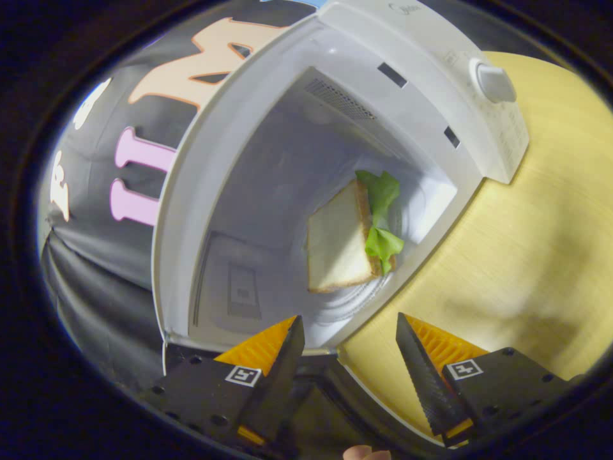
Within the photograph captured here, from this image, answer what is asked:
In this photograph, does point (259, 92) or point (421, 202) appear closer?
point (259, 92)

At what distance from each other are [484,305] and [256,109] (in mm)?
259

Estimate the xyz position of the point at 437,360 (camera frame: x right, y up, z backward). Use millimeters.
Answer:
(58, -72, -63)

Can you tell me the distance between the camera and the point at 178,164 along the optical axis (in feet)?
0.288

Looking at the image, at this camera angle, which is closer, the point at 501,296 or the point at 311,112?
the point at 501,296

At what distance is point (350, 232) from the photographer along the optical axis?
22.0 cm

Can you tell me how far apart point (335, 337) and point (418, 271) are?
0.498 ft

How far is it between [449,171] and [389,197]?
79 millimetres

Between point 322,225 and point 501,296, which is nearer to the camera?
point 501,296

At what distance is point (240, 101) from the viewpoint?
0.080m

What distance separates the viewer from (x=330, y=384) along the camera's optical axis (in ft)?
0.563

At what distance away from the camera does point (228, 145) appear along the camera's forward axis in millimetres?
92

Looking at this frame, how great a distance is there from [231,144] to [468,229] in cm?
23.8

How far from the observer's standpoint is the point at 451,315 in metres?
0.158

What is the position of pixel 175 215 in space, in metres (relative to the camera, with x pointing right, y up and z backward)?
(-0.077, 0.010, -0.101)

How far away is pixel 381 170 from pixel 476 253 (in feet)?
0.567

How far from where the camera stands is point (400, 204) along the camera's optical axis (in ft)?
0.722

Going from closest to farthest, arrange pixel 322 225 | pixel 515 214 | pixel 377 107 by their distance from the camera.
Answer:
1. pixel 377 107
2. pixel 515 214
3. pixel 322 225

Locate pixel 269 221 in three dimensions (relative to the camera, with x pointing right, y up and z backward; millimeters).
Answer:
(-69, 18, -375)

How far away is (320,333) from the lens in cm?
24.5

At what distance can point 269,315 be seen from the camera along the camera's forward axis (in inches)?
9.75

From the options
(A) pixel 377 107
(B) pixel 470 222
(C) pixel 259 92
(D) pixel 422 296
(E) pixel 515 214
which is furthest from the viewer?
(D) pixel 422 296

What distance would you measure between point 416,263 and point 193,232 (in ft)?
0.710
